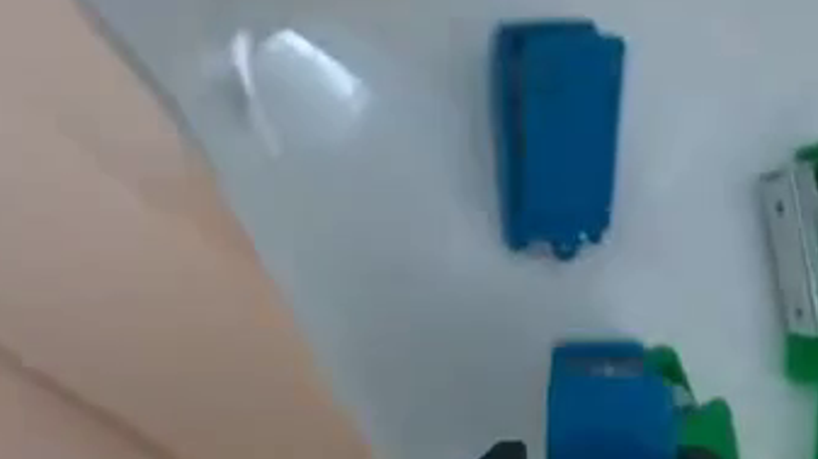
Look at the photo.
How wide is the blue stapler at <557, 57>, for grasping purposes? A rough figure will do.
21 mm
How long is the blue stapler at <557, 57> please? A rough figure will do.
40 mm
Give me the depth of the blue stapler at <557, 57>. A rough figure will do.
128 mm
